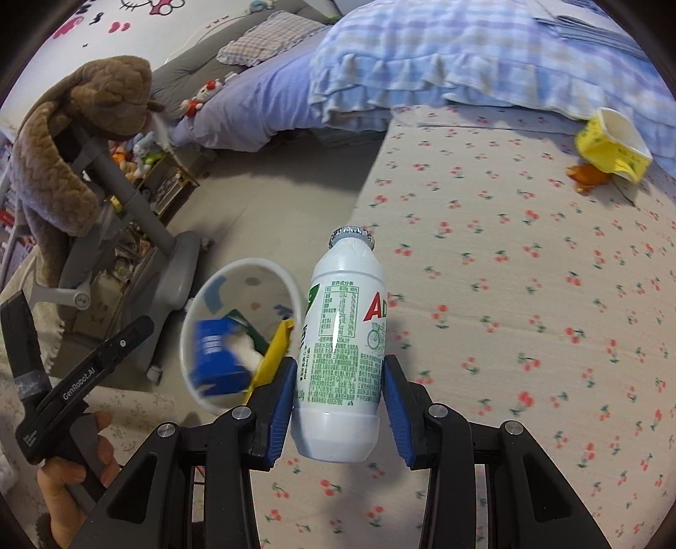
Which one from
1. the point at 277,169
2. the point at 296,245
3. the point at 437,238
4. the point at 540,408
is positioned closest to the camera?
the point at 540,408

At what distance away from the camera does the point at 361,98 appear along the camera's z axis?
0.340 m

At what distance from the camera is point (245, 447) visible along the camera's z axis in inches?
2.52

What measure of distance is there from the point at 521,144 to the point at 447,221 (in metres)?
0.159

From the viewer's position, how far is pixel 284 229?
77.7cm

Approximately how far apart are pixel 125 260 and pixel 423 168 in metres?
1.680

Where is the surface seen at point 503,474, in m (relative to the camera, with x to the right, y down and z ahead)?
(0.045, 0.048, 0.048)

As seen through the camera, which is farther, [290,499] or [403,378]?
[290,499]

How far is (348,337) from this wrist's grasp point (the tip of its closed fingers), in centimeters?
3.2

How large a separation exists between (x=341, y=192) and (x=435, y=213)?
1.916 ft

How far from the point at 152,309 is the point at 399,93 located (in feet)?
3.141

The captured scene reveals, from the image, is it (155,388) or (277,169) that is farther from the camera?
(277,169)

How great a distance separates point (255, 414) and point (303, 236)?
2.266 ft

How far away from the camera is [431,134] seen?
0.867ft

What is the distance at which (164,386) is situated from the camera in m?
0.737

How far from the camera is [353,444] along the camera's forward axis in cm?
8.9

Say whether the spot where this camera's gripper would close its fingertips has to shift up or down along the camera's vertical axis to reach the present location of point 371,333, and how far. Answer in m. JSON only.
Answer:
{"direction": "up", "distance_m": 0.021}

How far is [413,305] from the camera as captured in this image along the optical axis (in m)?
0.194

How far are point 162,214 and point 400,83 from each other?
1526 millimetres

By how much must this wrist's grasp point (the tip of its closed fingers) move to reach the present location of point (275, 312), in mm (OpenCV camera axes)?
(-107, -12, 285)

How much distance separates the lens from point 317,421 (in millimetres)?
92

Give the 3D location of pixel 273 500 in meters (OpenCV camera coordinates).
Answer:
(-0.056, 0.172, 0.166)

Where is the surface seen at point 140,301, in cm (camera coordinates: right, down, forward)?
(-83.6, 1.7, 85.7)

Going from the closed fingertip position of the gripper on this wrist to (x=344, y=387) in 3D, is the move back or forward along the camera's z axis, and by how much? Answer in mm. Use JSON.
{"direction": "back", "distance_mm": 34}

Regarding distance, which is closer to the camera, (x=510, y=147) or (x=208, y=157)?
(x=510, y=147)

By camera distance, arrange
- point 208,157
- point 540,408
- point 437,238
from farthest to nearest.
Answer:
point 208,157
point 437,238
point 540,408

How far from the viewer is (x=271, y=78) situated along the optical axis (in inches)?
20.10
